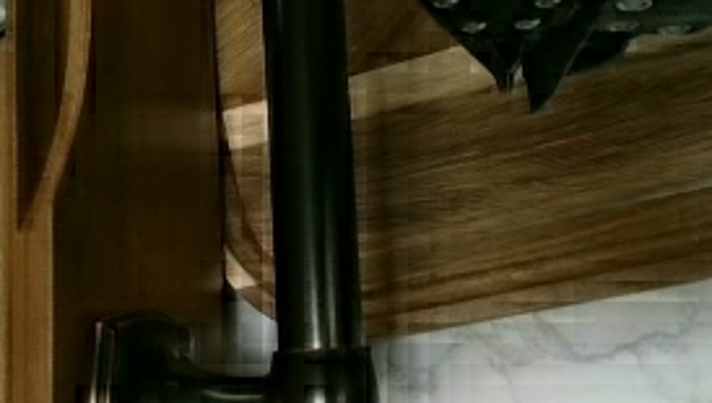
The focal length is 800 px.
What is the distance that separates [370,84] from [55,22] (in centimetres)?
10.4

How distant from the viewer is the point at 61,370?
7.03 inches

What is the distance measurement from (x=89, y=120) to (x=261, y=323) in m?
0.107

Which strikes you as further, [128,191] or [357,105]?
[357,105]

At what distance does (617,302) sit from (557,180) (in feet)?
0.145

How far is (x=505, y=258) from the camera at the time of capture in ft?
0.831

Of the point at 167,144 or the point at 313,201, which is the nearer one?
the point at 313,201

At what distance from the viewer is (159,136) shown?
9.36 inches

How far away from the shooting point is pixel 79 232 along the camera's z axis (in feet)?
0.631

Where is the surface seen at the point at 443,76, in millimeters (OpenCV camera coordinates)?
(29, -41, 266)

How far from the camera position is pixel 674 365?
249mm

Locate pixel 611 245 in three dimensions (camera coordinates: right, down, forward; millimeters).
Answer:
(79, 14, 246)

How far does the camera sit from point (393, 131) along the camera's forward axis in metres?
0.267

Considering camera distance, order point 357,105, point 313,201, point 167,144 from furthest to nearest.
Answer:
point 357,105 > point 167,144 > point 313,201

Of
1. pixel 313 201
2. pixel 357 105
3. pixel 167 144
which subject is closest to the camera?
pixel 313 201

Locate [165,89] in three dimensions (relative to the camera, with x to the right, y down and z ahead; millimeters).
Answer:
(-57, -33, 243)

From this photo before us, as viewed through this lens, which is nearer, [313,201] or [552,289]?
[313,201]

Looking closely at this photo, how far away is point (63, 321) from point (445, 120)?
0.449 ft

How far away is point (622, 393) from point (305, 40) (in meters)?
0.148

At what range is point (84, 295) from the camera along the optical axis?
190mm

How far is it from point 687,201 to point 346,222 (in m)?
0.110

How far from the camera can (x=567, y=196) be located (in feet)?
0.823

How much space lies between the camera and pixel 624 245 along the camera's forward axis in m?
0.245
